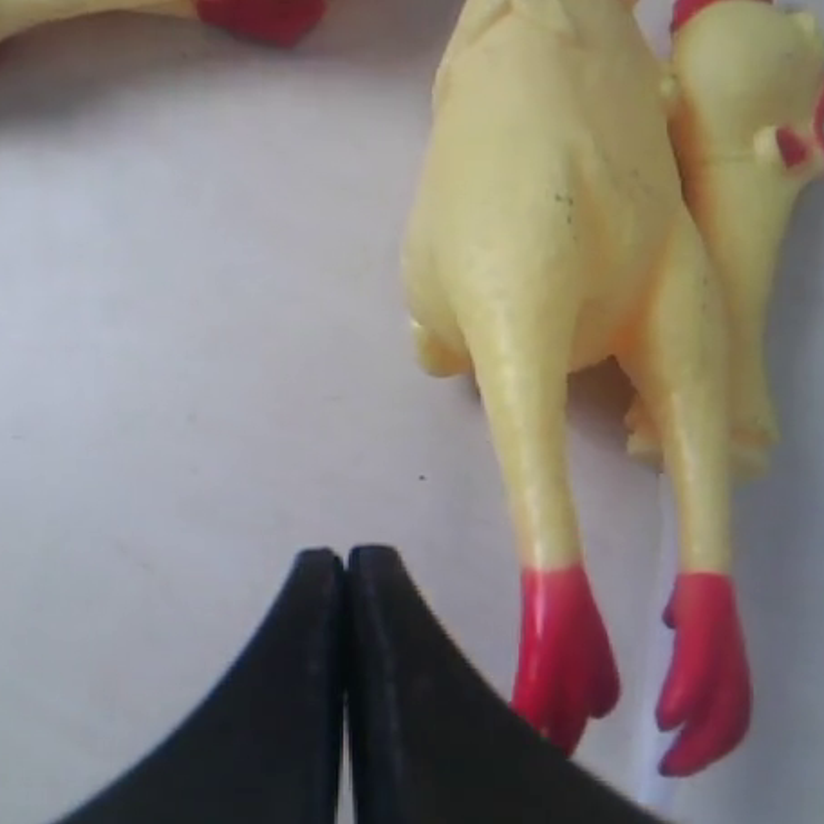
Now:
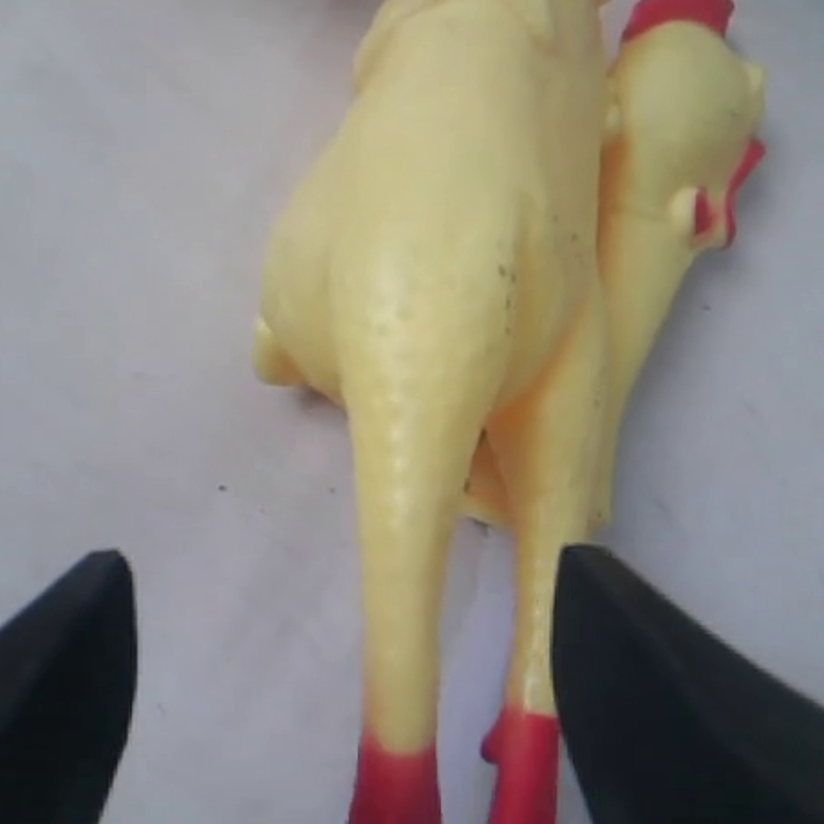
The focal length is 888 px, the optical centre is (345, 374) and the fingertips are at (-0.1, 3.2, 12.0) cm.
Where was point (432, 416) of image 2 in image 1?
[523, 311]
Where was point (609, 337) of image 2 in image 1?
[717, 264]
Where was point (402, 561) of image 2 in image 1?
[520, 421]
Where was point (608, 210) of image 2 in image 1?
[692, 165]
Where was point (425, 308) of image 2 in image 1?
[500, 239]
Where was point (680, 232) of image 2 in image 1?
[769, 164]
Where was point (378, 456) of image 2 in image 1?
[486, 352]
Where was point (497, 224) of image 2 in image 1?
[547, 167]
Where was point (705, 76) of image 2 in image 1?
[752, 33]
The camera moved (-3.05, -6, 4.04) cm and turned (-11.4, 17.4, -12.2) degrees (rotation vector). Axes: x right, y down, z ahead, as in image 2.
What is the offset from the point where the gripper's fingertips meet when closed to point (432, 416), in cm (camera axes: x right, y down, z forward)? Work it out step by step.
Match in image 1: (523, 311)
Lens distortion: small
Without the rotation = (523, 311) rotated by (11.4, -17.4, 12.2) degrees = (282, 142)
Parallax in y = 142 - 416 = -274 px
Pixels from centre = 142 - 374 = -232 px
Depth = (focal length × move down - pixels from centre × move ahead) / parallax = (888 × (-6) - (-232) × 4.04) / (-274) = (-5328 - (-937.28)) / (-274) = -4390.72 / (-274) = 16.0 cm
Right of the camera = (x - centre x) × depth / focal length = (432 - 345) × 16.0 / 888 = 1.6 cm
Down from the camera = (y - centre y) × depth / focal length = (416 - 374) × 16.0 / 888 = 0.8 cm
From the fingertips = (right, down, depth) - fingertips = (1.6, 0.8, 16.0) - (-0.1, 3.2, 12.0) = (1.7, -2.4, 4.0) cm
Between the fingers? no
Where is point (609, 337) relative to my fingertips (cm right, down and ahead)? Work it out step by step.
Match in image 1: (717, 264)
Lens distortion: small
Without the rotation = (717, 264) rotated by (11.4, -17.4, 12.2) degrees = (469, 145)
Parallax in y = 145 - 337 = -192 px
Pixels from centre = 145 - 374 = -229 px
Depth = (focal length × move down - pixels from centre × move ahead) / parallax = (888 × (-6) - (-229) × 4.04) / (-192) = (-5328 - (-925.16)) / (-192) = -4402.84 / (-192) = 22.9 cm
Right of the camera = (x - centre x) × depth / focal length = (609 - 345) × 22.9 / 888 = 6.8 cm
Down from the camera = (y - centre y) × depth / focal length = (337 - 374) × 22.9 / 888 = -1.0 cm
From the fingertips = (right, down, depth) - fingertips = (6.8, -1.0, 22.9) - (-0.1, 3.2, 12.0) = (6.9, -4.2, 10.9) cm
Between the fingers? no
